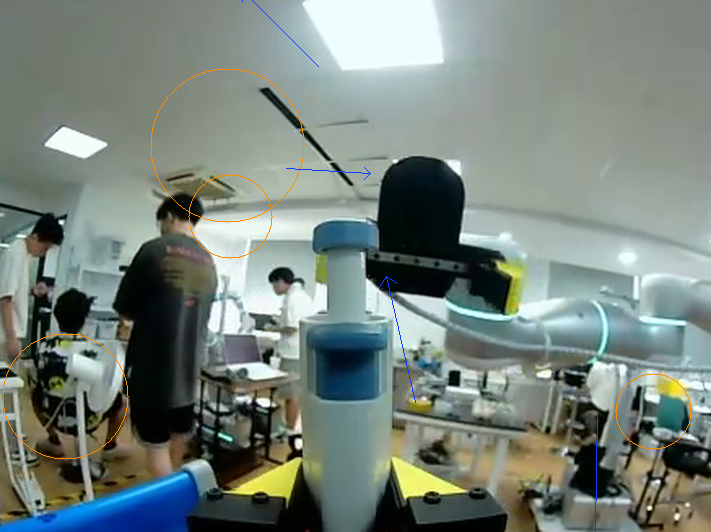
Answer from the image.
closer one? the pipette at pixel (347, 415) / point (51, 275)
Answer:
pipette at pixel (347, 415)
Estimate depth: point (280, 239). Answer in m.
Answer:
6.15
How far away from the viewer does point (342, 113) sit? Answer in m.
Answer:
2.38
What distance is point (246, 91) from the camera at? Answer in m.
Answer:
2.13
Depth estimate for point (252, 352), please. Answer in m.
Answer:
2.34
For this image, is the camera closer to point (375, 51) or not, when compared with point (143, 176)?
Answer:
yes
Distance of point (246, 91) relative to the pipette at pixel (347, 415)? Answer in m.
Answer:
2.52
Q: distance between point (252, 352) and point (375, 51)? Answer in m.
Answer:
2.10
